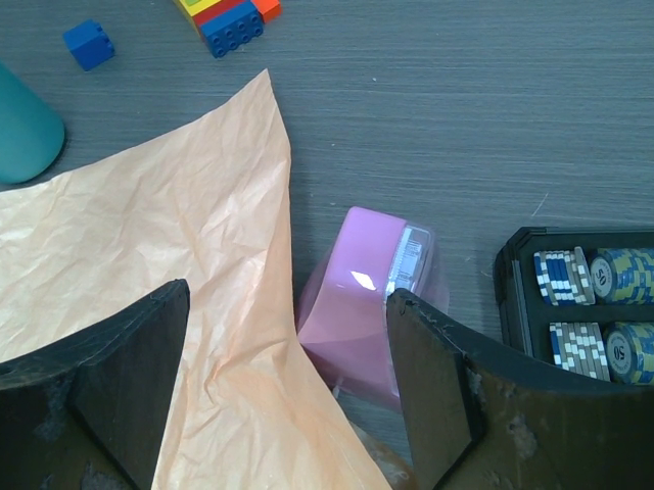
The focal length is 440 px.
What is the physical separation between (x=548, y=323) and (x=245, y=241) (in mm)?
232

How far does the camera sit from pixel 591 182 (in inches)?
15.63

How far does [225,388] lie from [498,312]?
8.80 inches

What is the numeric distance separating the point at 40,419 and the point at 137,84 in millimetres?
503

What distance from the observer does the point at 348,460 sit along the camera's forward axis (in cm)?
25.7

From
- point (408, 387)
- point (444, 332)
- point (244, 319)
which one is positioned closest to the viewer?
point (444, 332)

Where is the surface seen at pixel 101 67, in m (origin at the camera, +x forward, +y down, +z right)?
(0.499, -0.209, -0.266)

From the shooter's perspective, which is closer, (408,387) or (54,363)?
(54,363)

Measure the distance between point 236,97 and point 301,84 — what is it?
7.3cm

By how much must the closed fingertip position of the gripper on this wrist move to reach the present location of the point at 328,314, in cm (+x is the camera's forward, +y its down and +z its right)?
(5.4, 1.5, 1.5)

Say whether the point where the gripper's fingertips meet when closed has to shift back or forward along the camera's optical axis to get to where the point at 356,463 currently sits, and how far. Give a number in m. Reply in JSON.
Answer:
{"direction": "forward", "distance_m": 0.105}

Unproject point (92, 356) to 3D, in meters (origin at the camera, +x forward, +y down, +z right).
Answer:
(0.082, 0.022, -0.045)

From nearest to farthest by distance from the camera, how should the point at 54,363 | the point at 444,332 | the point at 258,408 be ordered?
the point at 54,363 < the point at 444,332 < the point at 258,408

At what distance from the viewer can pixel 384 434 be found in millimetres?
334

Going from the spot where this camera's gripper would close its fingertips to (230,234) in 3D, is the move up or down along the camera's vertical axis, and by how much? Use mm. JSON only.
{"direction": "up", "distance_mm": 26}

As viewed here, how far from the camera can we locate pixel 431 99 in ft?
1.454

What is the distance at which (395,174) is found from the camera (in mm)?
415

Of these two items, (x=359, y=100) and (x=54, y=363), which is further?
(x=359, y=100)

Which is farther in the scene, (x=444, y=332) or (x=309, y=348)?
(x=309, y=348)

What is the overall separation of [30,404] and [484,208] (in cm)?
38.4

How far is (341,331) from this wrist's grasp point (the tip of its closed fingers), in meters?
0.074

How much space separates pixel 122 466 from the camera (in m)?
0.092

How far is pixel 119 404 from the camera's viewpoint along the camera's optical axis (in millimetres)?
90

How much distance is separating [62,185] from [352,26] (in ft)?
1.160

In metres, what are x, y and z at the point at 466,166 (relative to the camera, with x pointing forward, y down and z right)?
(0.412, -0.071, 0.126)

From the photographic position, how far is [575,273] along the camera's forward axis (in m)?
0.306

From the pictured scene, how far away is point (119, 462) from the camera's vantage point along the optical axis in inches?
3.56
